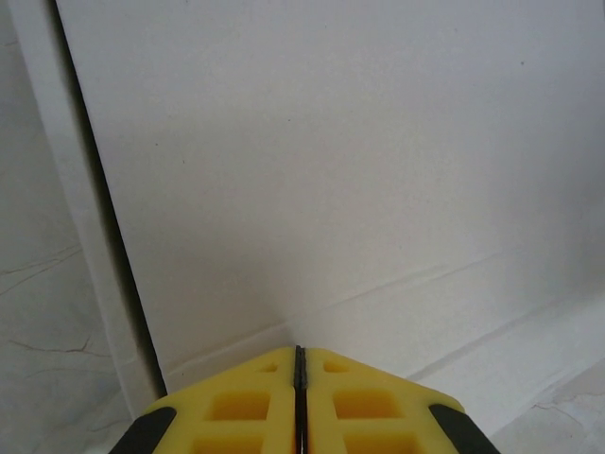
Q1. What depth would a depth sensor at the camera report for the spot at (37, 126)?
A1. 94 mm

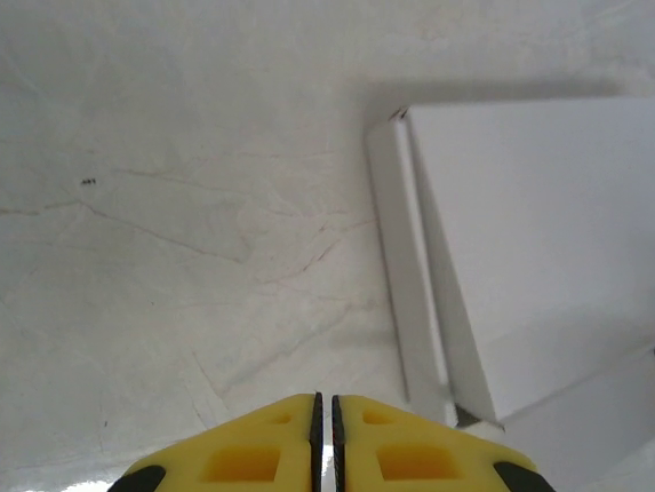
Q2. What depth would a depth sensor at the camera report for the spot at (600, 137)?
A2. 228 mm

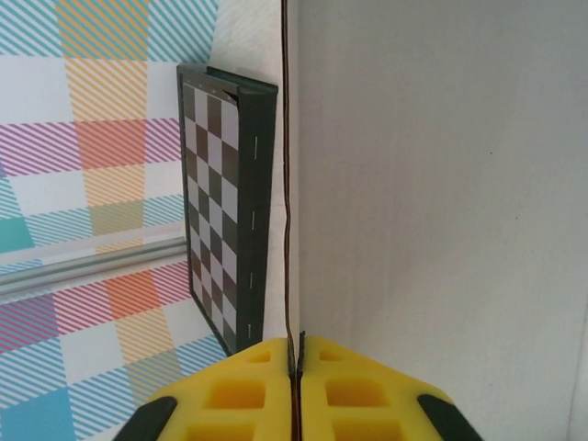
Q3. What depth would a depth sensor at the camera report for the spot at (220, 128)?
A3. 370 mm

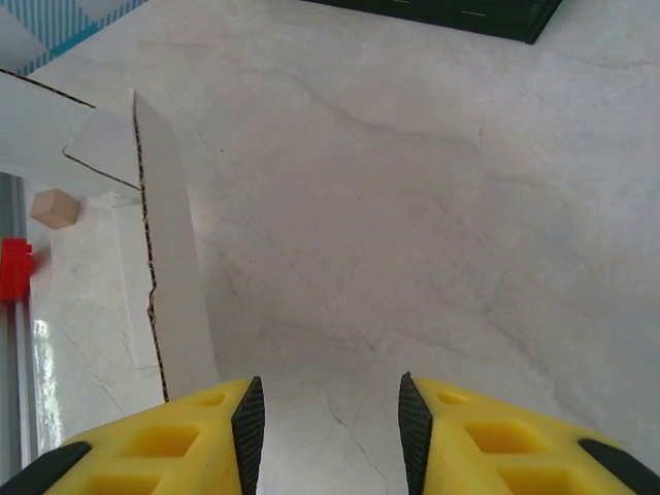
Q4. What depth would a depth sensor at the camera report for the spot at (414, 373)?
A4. 273 mm

